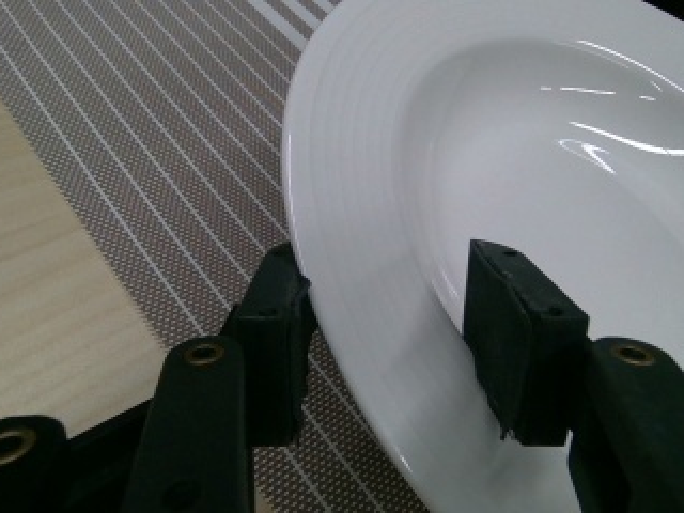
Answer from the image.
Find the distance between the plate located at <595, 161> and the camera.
0.178m

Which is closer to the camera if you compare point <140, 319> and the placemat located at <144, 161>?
Point <140, 319>

